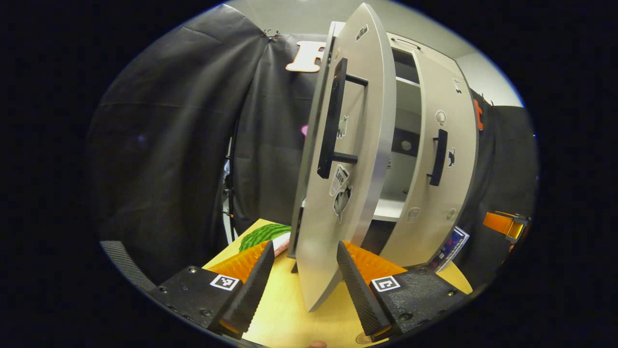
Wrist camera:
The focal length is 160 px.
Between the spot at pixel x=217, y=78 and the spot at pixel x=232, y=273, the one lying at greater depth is the spot at pixel x=217, y=78.
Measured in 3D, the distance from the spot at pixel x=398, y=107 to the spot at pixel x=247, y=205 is 0.877 m.
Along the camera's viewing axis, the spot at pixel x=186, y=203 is 0.437 m out.
